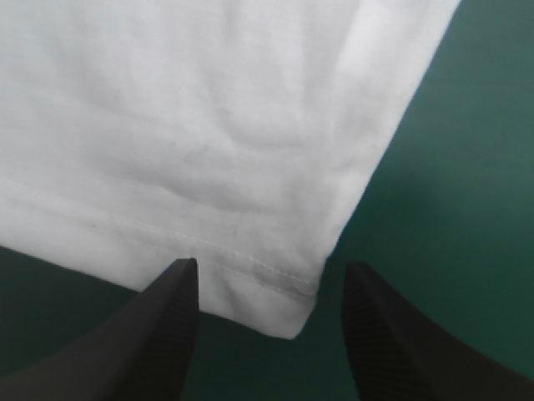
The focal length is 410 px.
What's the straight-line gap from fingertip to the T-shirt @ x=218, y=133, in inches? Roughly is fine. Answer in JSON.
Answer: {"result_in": 2}
